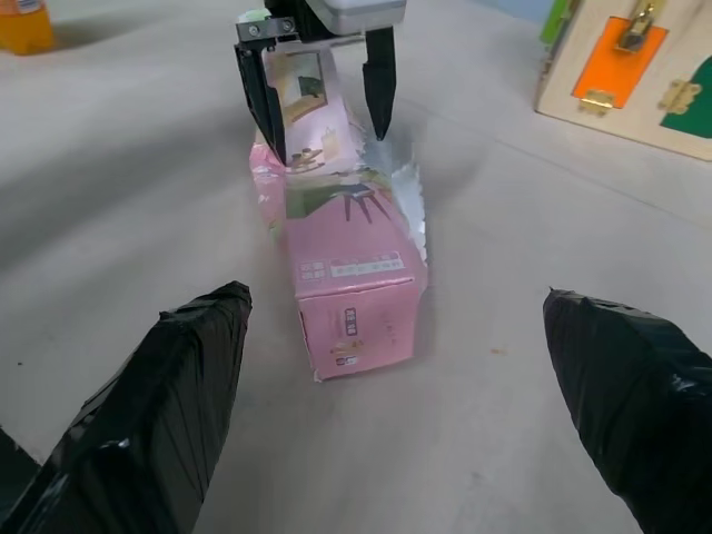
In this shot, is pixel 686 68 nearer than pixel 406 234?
No

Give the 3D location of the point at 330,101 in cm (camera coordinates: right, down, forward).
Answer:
(-1.5, -10.6, 27.5)

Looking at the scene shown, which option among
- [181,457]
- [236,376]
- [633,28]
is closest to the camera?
[181,457]

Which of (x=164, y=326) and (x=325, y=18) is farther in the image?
(x=325, y=18)

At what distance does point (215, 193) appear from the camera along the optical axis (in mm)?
277

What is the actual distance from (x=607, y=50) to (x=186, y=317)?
443 mm

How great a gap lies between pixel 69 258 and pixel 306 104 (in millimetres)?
163

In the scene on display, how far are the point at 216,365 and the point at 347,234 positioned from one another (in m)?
0.124

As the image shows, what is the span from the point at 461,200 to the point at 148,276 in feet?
0.674

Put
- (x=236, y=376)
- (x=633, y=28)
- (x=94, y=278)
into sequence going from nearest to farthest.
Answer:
(x=236, y=376), (x=94, y=278), (x=633, y=28)

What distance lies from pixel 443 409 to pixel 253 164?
192 mm

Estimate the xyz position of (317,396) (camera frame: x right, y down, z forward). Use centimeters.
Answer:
(-1.6, 5.6, 19.1)

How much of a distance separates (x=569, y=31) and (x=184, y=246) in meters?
0.379

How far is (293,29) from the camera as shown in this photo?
230 millimetres

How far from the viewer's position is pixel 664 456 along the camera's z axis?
6.2cm

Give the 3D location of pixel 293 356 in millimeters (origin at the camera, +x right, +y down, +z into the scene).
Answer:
(-29, 41, 204)

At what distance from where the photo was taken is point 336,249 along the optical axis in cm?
18.9

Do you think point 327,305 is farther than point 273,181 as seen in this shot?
No

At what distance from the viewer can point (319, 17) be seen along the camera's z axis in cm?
19.1

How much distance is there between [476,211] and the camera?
0.299m

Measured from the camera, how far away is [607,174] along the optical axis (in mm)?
362

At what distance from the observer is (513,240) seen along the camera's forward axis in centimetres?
28.2

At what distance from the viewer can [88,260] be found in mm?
230
